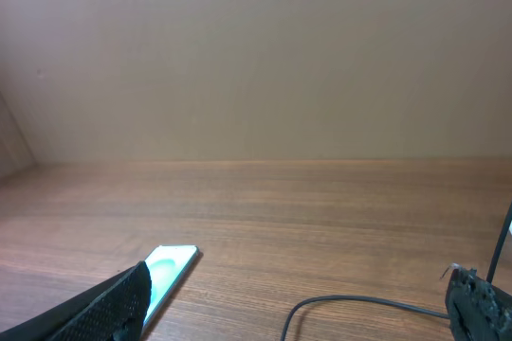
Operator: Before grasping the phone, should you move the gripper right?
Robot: no
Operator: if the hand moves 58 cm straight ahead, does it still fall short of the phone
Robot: no
